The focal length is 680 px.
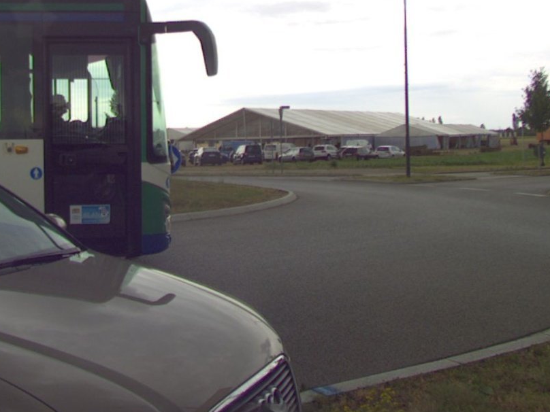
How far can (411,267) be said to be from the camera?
8.25 metres

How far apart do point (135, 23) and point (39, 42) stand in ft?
3.09

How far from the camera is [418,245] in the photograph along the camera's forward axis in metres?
9.99

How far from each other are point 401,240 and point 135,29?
5613 mm

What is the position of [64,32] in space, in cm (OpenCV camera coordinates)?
(-202, -163, 624)

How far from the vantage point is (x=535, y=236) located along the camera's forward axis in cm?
1131

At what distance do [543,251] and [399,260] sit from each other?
2240 millimetres

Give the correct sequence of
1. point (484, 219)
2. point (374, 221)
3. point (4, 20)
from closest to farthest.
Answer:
1. point (4, 20)
2. point (374, 221)
3. point (484, 219)

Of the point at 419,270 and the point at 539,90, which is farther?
the point at 539,90

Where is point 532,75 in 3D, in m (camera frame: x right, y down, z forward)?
(15.64, -8.10, 46.75)

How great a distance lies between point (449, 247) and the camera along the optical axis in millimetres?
9968

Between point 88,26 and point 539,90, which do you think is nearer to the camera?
point 88,26

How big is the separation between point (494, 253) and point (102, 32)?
19.0 feet

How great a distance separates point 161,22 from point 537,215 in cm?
1069

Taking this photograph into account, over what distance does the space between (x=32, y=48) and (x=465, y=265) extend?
538 centimetres

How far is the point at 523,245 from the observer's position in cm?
1016

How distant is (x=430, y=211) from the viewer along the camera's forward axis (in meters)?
15.5

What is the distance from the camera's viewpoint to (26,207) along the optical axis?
3358 mm

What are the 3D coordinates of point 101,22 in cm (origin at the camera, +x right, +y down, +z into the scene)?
(-167, -173, 630)

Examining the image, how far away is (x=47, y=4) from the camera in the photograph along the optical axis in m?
6.10

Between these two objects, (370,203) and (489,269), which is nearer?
(489,269)

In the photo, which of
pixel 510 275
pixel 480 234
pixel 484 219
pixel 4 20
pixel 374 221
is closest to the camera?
pixel 4 20

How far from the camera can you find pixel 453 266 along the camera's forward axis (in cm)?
838
